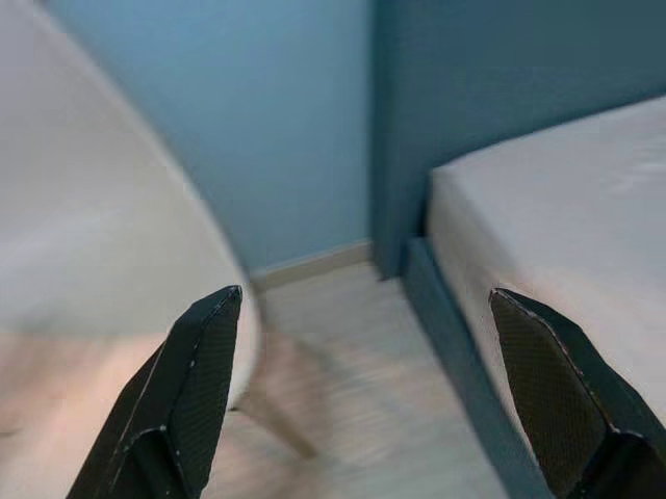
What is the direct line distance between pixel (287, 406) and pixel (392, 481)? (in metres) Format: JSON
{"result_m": 0.235}
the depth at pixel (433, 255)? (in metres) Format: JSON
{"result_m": 0.741}
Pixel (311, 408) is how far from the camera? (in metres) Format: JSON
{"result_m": 0.821}
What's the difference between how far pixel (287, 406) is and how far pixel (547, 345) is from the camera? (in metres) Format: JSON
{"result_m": 0.740}
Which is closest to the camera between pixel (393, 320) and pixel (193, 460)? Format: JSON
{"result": "pixel (193, 460)"}
